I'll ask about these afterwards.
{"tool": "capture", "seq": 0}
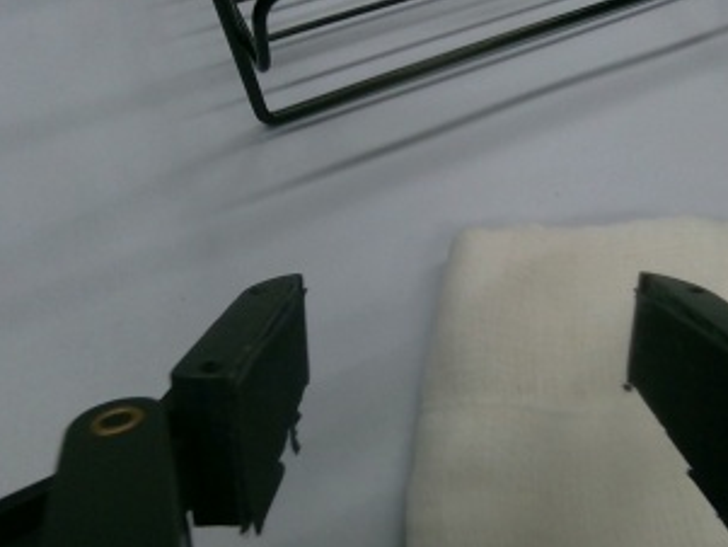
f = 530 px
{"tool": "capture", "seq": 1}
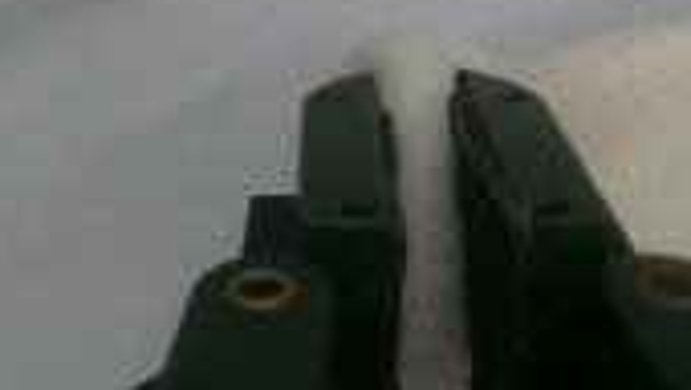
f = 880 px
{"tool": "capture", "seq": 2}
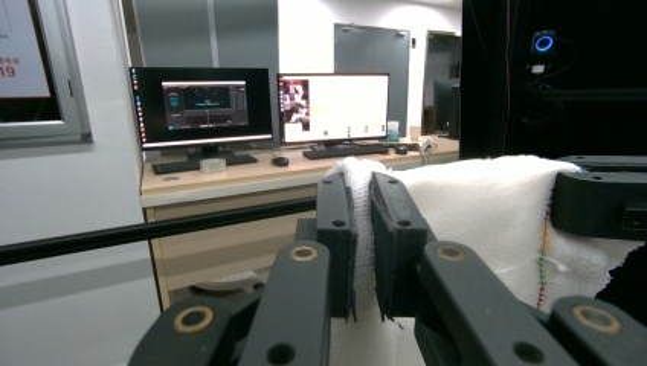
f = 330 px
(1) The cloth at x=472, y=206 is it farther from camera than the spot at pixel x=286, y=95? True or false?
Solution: False
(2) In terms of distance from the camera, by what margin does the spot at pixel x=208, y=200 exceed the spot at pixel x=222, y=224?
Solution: 10 inches
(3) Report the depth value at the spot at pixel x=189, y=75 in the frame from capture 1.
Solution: 5 inches
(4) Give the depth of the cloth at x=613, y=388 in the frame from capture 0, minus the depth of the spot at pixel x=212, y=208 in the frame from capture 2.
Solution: -43 inches
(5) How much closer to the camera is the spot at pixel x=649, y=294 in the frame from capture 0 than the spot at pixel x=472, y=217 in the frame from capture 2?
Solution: 1 inch
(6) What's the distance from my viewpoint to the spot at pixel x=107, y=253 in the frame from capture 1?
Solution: 4 inches
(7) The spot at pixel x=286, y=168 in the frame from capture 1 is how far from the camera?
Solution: 5 inches
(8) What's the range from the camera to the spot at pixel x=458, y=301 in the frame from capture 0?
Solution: 6 inches
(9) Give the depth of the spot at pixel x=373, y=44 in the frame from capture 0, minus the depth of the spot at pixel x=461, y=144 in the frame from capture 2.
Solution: -47 inches
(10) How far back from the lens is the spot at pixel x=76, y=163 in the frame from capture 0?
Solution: 7 inches
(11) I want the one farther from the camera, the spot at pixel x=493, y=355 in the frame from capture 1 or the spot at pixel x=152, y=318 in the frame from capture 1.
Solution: The spot at pixel x=152, y=318 in the frame from capture 1
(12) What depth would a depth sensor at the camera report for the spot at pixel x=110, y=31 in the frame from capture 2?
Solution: 38 inches
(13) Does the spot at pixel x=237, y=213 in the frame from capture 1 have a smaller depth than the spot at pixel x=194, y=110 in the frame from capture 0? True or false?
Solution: True
